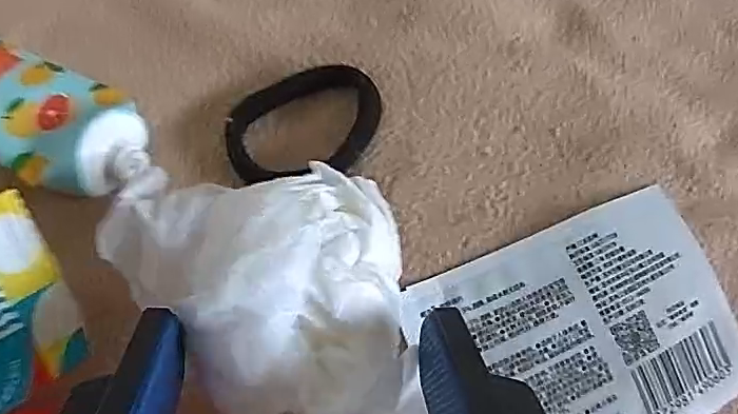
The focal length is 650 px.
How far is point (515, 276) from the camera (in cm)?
14.2
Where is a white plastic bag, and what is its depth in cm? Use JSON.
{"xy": [283, 274], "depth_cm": 11.1}
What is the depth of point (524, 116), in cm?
16.6
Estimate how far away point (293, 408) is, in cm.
10.8
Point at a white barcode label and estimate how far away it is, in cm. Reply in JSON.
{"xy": [605, 312], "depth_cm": 13.5}
